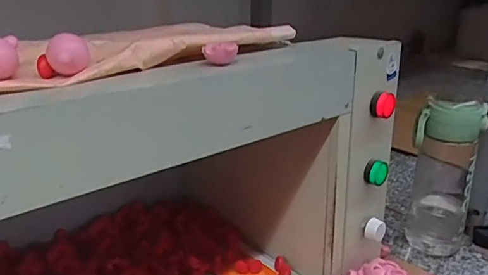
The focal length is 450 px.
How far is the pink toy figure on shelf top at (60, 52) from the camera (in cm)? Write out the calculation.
Edge pixels: (37, 60), (90, 60)
Real size ≈ 3.7 cm
Size in pixels = 90 − 37 = 53 px
Distance = focal length × real size / size in pixels = 450 × 3.7 / 53 = 31.4 cm
